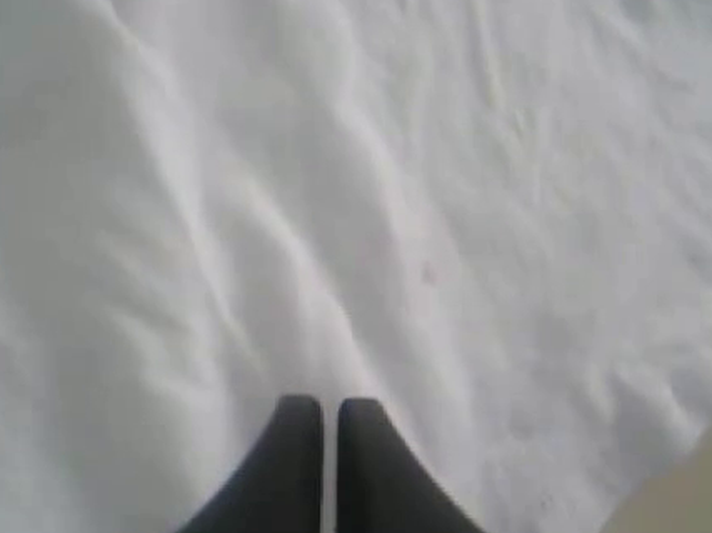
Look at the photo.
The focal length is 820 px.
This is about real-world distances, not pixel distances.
Pixel (x=366, y=463) and pixel (x=662, y=338) are 16.4 cm apart.
The distance from the camera to pixel (x=662, y=338) is 23.4 cm.
Ranking pixel (x=622, y=510) and pixel (x=366, y=463) by depth, the farther comes out as pixel (x=622, y=510).
